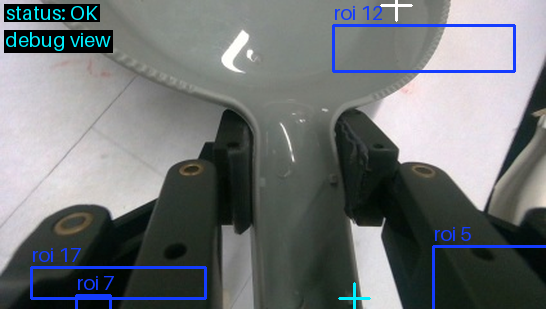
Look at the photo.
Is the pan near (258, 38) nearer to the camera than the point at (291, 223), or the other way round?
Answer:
point at (291, 223)
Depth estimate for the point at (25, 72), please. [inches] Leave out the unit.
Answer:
4.3
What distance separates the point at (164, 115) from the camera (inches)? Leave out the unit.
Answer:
4.9
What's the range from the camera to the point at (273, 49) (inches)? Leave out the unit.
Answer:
4.7
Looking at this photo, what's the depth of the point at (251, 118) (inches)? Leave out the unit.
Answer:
3.6
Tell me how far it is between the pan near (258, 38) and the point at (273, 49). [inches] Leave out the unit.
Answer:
0.3
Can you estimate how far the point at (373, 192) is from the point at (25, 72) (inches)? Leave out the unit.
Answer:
5.4
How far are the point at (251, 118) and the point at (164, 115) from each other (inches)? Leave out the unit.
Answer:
2.1
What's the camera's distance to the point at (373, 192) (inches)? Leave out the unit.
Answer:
3.2
